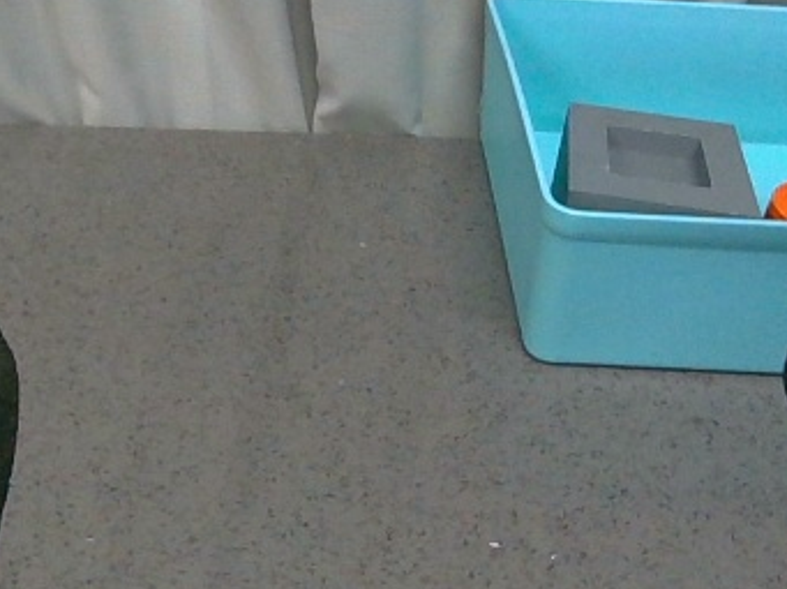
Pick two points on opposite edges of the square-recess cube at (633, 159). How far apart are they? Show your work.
True size ≈ 9.5 cm
Opposite edges: (558, 155), (747, 167)
Size in pixels = sqrt((747 - 558)^2 + (167 - 155)^2) = 189 px
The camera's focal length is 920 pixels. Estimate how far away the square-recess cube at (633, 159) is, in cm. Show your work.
Distance from the camera = focal length * true size / size in pixels = 920 * 9.5 / 189 = 46.2 cm
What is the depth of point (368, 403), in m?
0.444
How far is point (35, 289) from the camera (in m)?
0.504
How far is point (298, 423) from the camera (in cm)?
43.2
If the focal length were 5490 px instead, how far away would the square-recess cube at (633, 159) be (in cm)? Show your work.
Distance from the camera = focal length * true size / size in pixels = 5490 * 9.5 / 189 = 276.0 cm
